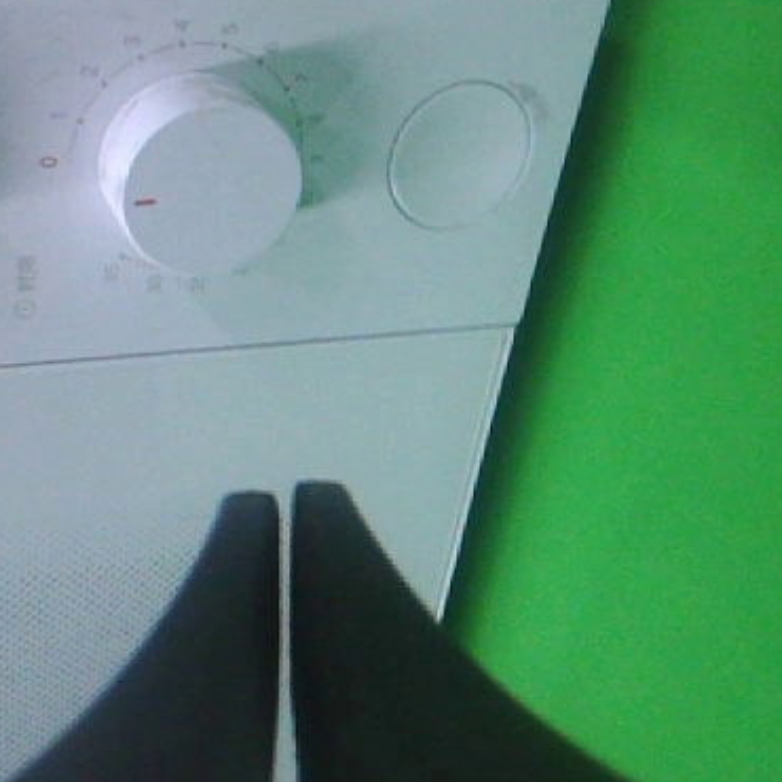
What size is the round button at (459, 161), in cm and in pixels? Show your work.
Actual size ≈ 3.3 cm
Edge pixels: (459, 83), (459, 227)
Size in pixels = 227 - 83 = 144 px
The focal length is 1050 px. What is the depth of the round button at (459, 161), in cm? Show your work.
Depth = focal length × actual size / size in pixels = 1050 × 3.3 / 144 = 24.1 cm
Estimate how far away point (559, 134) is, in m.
0.23
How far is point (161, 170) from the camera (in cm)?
19.2
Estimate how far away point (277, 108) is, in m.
0.21
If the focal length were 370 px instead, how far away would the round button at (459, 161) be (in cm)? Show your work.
Depth = focal length × actual size / size in pixels = 370 × 3.3 / 144 = 8.5 cm
